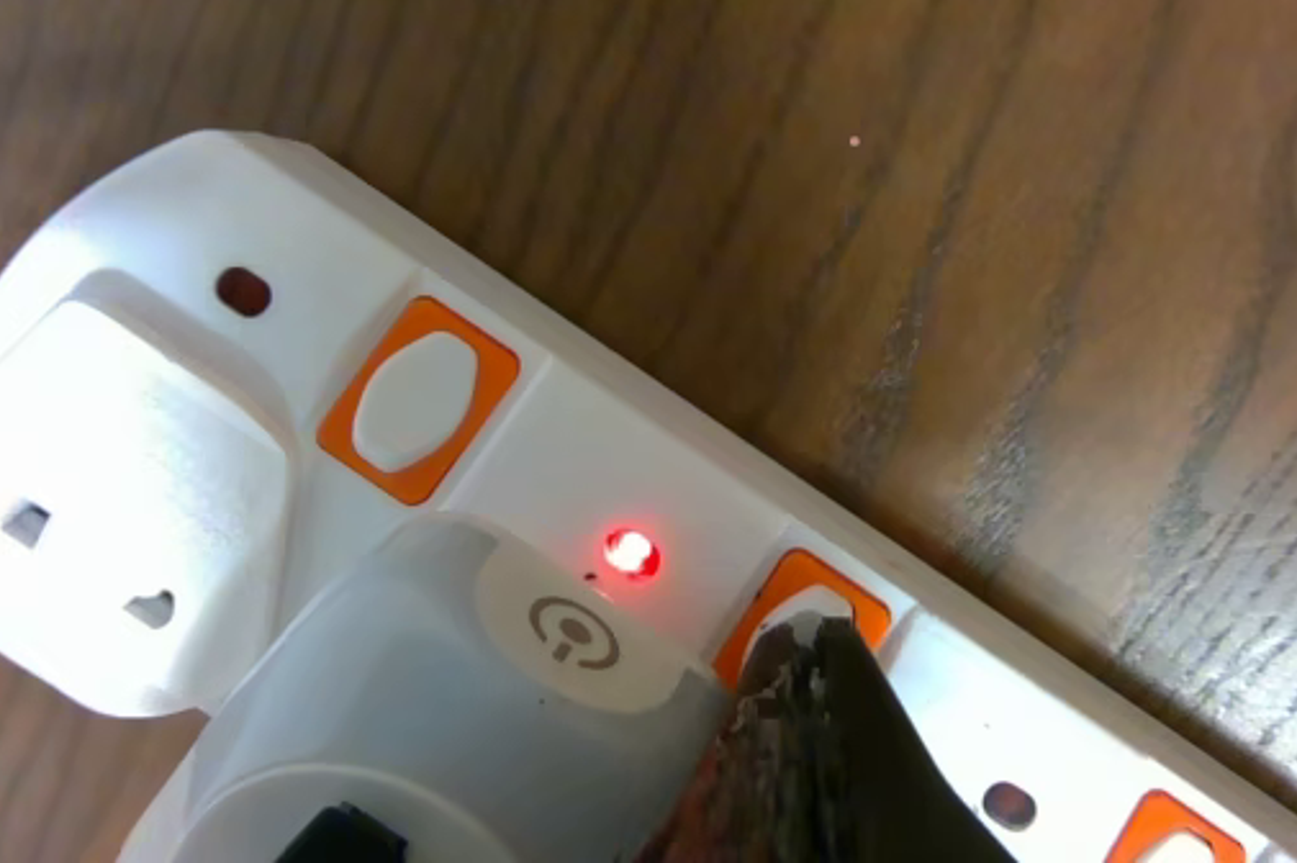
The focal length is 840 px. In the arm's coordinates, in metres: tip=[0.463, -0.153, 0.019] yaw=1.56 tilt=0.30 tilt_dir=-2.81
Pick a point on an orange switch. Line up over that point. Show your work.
Orange switch: pixel (784, 597)
Going straight down, the gripper lands at: (791, 601)
Gap right in the image ~ 0.001 m
Gap up in the image ~ 0.010 m
Image right, in the arm's axes = (cos(yaw), sin(yaw)) = (cos(1.56), sin(1.56)) = (0.011, 1.000)
Image up, in the arm's axes = (-sin(yaw), cos(yaw)) = (-1.000, 0.011)
Move = gap right * image right + gap up * image up = 0.001 * (0.011, 1.000) + 0.010 * (-1.000, 0.011) = (-0.010, 0.001) m
Target = tip + move = (0.463, -0.153) + (-0.010, 0.001) = (0.453, -0.152) m
Distance to move = sqrt((-0.010)**2 + 0.001**2) = 0.010 m
Already lined up (within 0.02 m)? 0.010 < 0.02, so yes
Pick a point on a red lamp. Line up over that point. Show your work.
Red lamp: pixel (630, 553)
Going straight down, the gripper lands at: (791, 601)
Gap right in the image ~ -0.018 m
Gap up in the image ~ 0.016 m
Image right, in the arm's axes = (cos(yaw), sin(yaw)) = (cos(1.56), sin(1.56)) = (0.011, 1.000)
Image up, in the arm's axes = (-sin(yaw), cos(yaw)) = (-1.000, 0.011)
Move = gap right * image right + gap up * image up = -0.018 * (0.011, 1.000) + 0.016 * (-1.000, 0.011) = (-0.016, -0.018) m
Target = tip + move = (0.463, -0.153) + (-0.016, -0.018) = (0.447, -0.171) m
Distance to move = sqrt((-0.016)**2 + (-0.018)**2) = 0.024 m
Already lined up (within 0.02 m)? 0.024 >= 0.02, so no
